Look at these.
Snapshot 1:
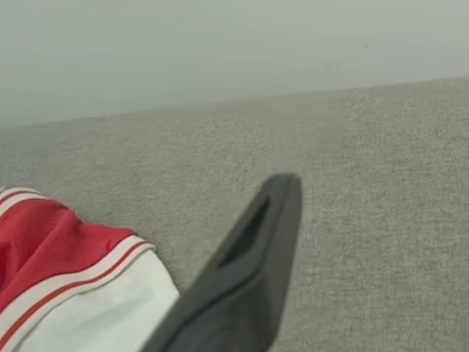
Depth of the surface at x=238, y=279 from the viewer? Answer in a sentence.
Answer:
The surface at x=238, y=279 lies at roughly 0.085m from the camera.
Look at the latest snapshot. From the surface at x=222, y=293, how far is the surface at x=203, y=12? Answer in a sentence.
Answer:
The Euclidean distance from the surface at x=222, y=293 to the surface at x=203, y=12 measures 0.580m.
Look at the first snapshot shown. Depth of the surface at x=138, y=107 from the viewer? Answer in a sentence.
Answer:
The scene depth at the surface at x=138, y=107 is 0.729m.
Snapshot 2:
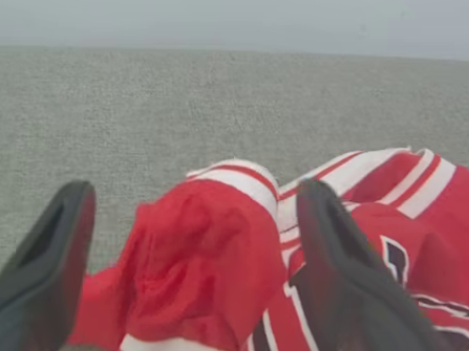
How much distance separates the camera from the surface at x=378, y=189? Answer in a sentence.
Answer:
Measured from the camera, the surface at x=378, y=189 is 0.240m away.
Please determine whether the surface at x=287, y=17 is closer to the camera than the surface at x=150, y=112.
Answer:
no
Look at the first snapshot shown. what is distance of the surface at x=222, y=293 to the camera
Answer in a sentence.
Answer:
The scene depth at the surface at x=222, y=293 is 0.084m.
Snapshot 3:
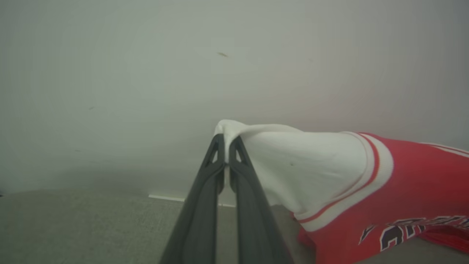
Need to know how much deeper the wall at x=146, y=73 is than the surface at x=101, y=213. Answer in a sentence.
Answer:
With the surface at x=101, y=213 set to zero depth, the wall at x=146, y=73 sits at 0.055m.
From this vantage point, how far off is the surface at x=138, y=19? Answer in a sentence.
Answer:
The z-distance from the camera to the surface at x=138, y=19 is 0.233m.
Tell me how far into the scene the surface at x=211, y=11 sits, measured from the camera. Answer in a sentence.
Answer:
The z-distance from the camera to the surface at x=211, y=11 is 0.221m.
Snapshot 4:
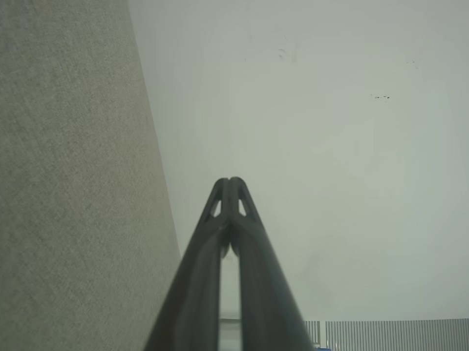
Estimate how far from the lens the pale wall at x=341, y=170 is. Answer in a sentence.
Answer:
The camera sees the pale wall at x=341, y=170 at a depth of 0.684m.
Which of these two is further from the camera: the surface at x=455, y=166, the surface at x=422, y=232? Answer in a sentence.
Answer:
Of the surface at x=455, y=166 and the surface at x=422, y=232, the more remote from the camera is the surface at x=422, y=232.
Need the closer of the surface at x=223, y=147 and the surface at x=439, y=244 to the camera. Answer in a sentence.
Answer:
Of the surface at x=439, y=244 and the surface at x=223, y=147, the one nearer the lens is the surface at x=223, y=147.
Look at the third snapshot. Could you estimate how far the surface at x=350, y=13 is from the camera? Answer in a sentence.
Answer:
The distance between the lens and the surface at x=350, y=13 is 0.207m.
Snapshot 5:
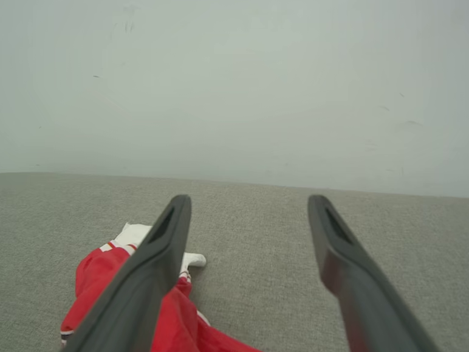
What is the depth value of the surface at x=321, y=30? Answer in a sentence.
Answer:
From where the picture was taken, the surface at x=321, y=30 is about 0.513m away.
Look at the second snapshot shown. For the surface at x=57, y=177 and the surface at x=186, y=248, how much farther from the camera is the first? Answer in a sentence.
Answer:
The depth gap between the surface at x=186, y=248 and the farther surface at x=57, y=177 is 0.086m.
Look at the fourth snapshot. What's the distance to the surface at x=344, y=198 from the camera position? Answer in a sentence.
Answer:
From where the picture was taken, the surface at x=344, y=198 is about 0.738m away.
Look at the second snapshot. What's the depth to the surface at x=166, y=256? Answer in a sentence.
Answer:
The image puts the surface at x=166, y=256 at a depth of 0.175m.
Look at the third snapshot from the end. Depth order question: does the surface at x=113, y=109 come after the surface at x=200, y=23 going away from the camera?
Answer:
yes
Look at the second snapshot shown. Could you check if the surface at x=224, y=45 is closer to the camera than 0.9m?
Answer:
yes
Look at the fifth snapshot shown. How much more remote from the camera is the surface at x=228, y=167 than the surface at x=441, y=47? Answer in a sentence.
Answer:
The surface at x=228, y=167 sits deeper in the scene than the surface at x=441, y=47, by 0.195m.
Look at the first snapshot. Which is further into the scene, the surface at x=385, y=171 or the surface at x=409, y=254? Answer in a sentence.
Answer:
Between the surface at x=385, y=171 and the surface at x=409, y=254, the object deeper in the scene is the surface at x=385, y=171.
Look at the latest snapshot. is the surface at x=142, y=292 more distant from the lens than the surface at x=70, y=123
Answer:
no
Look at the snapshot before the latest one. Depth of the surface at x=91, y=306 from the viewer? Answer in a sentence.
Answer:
The z-distance from the camera to the surface at x=91, y=306 is 0.225m.
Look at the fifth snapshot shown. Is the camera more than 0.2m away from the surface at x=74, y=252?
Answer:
yes
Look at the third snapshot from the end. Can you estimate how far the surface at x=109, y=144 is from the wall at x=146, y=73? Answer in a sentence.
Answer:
The surface at x=109, y=144 lies at a distance from the wall at x=146, y=73 of about 0.182m.
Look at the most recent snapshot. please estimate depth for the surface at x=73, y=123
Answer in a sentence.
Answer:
The camera is separated from the surface at x=73, y=123 by 0.728m.
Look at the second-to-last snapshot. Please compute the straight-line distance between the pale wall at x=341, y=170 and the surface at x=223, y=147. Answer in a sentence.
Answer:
The Euclidean distance from the pale wall at x=341, y=170 to the surface at x=223, y=147 measures 0.347m.
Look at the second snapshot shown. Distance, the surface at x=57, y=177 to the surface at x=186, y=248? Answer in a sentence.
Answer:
The real-world distance between the surface at x=57, y=177 and the surface at x=186, y=248 is approximately 0.116m.
